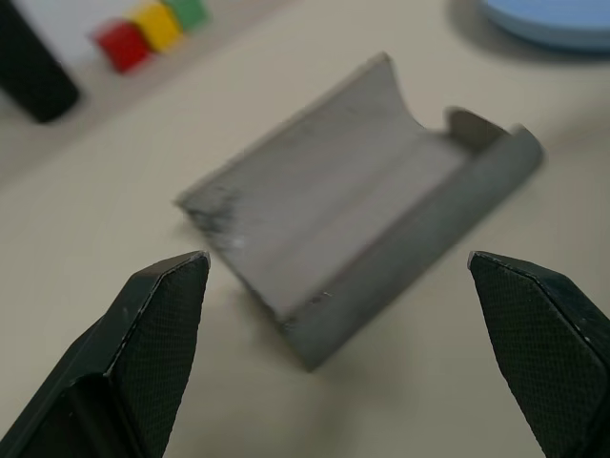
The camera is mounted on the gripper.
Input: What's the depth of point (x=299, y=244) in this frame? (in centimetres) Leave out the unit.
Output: 20.9
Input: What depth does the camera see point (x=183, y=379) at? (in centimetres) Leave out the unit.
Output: 8.1
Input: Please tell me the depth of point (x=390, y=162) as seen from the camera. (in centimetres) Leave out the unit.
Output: 22.6
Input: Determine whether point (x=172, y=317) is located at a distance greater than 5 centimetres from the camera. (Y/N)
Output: Y.
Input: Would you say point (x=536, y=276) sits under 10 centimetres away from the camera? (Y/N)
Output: Y.
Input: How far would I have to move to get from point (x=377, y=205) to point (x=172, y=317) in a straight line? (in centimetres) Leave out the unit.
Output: 15.4
